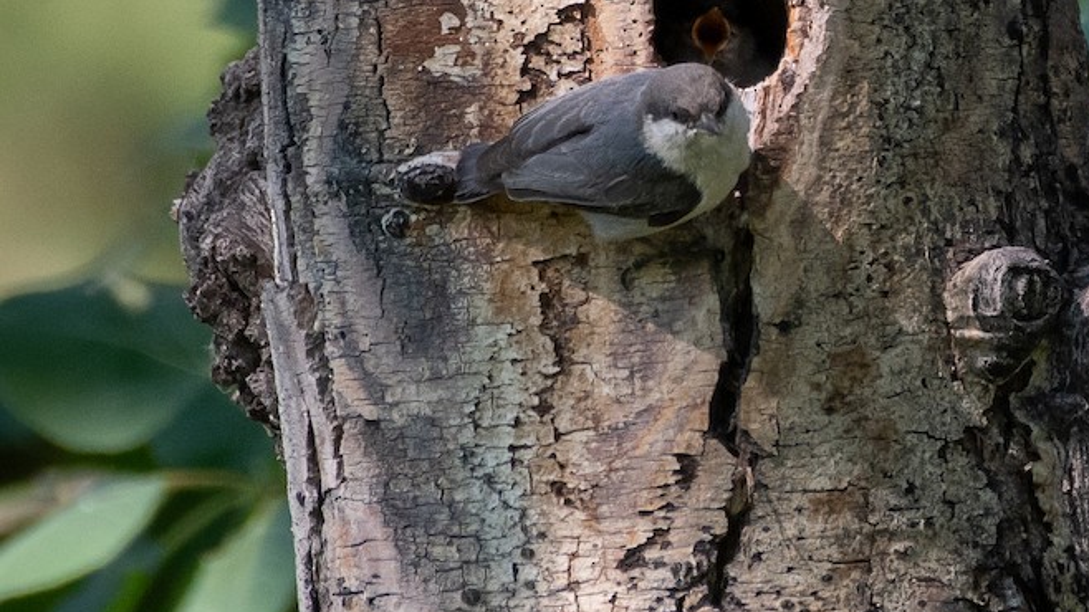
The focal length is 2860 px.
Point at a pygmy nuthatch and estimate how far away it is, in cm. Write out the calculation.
Position in the image: (609, 151)
Edges: (396, 182), (748, 131)
Apparent size = √((748 − 396)² + (182 − 131)²) = 356 px
True size ≈ 9.4 cm
Distance = focal length × true size ÷ apparent size = 2860 × 9.4 ÷ 356 = 75.5 cm
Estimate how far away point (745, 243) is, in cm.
77.9
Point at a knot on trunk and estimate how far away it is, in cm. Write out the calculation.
Position in the image: (232, 243)
Edges: (229, 65), (245, 411)
Apparent size = √((245 − 229)² + (411 − 65)²) = 346 px
True size ≈ 10.4 cm
Distance = focal length × true size ÷ apparent size = 2860 × 10.4 ÷ 346 = 86.0 cm
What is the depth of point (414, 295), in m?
0.776
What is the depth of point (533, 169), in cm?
75.2
